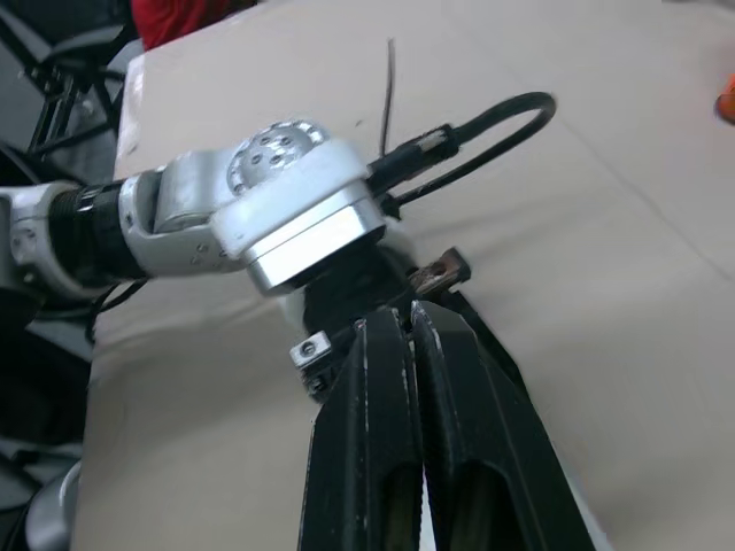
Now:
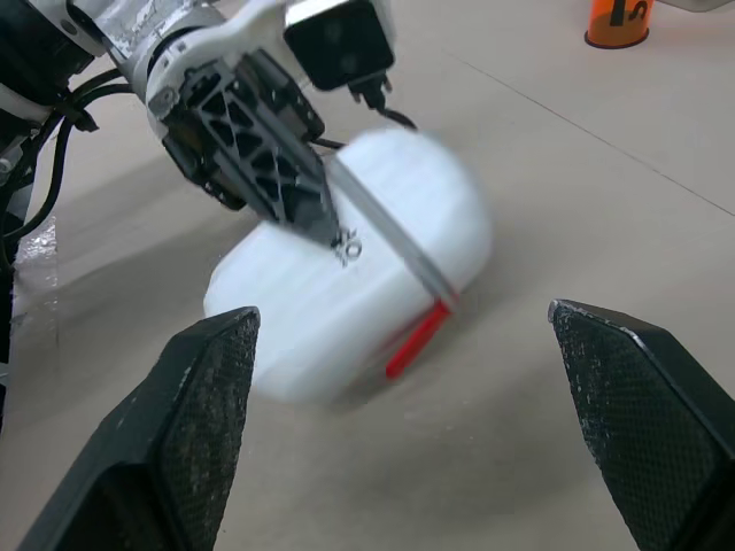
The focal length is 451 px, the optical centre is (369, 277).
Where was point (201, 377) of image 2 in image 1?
on the gripper
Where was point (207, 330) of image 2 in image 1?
on the gripper
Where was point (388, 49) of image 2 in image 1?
moved
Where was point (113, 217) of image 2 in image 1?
hidden
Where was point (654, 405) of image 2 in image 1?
on the gripper
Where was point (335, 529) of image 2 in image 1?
out of view
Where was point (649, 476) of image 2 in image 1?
on the gripper
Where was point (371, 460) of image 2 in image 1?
out of view
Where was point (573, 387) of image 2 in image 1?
on the gripper
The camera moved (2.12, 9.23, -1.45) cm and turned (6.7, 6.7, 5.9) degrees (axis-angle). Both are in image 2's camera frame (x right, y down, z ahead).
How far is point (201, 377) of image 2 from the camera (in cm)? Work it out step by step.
In image 1: it moves with the camera, so can't triangulate
Depth ≈ 6.9 cm
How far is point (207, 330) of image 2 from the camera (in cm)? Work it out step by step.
In image 1: it moves with the camera, so can't triangulate
Depth ≈ 8.0 cm
